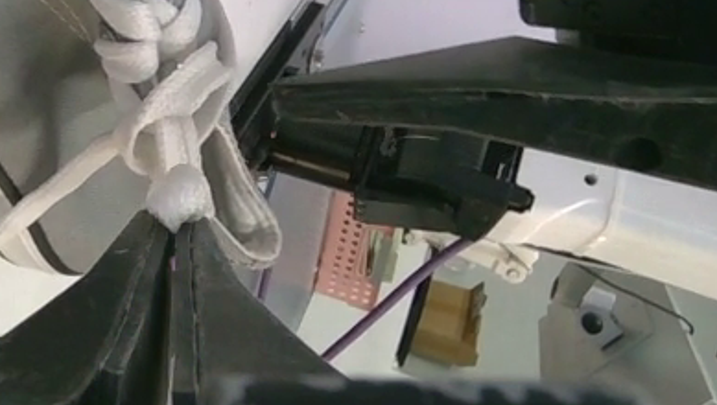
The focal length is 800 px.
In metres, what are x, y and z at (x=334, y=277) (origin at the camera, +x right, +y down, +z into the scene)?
(-0.037, 0.099, 1.104)

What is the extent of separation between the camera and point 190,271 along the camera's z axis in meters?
0.108

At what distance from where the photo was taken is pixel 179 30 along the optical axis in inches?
5.95

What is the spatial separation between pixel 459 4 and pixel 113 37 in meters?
0.642

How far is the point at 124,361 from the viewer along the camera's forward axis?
7.9 centimetres

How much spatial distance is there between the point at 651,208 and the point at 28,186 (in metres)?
0.353

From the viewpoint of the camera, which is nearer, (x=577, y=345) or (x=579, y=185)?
(x=579, y=185)

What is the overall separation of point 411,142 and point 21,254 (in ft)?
0.881

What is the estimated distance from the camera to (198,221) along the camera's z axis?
13.3 centimetres

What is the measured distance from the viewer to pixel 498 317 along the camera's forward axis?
3115 mm

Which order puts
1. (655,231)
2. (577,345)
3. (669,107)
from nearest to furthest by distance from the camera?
(669,107), (655,231), (577,345)

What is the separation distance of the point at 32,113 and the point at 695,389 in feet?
2.634

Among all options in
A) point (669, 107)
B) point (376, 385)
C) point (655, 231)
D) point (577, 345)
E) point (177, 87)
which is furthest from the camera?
point (577, 345)

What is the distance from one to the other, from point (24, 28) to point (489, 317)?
304.2cm

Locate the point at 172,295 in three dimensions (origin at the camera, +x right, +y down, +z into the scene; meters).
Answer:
(-0.025, 0.012, 0.105)

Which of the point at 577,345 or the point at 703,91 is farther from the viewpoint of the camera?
the point at 577,345

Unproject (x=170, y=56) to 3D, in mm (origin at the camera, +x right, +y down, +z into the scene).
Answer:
(-37, -29, 152)

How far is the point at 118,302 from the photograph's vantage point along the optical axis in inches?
3.73

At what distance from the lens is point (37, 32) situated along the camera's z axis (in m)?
0.149

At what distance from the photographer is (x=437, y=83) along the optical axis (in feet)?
0.609

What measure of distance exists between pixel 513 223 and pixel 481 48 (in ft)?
0.799

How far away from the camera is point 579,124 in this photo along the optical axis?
0.593 feet
